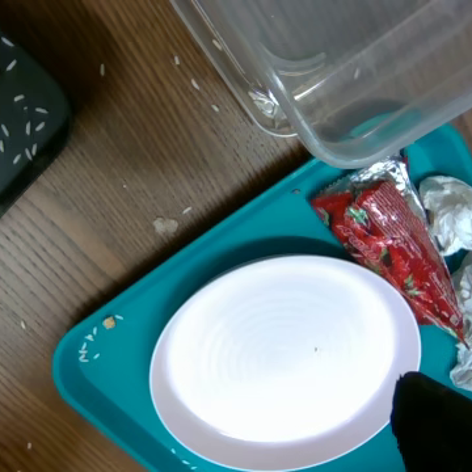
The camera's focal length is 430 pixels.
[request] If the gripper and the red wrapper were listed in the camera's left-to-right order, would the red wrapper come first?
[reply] no
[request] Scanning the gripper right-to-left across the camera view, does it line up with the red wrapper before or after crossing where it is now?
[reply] before
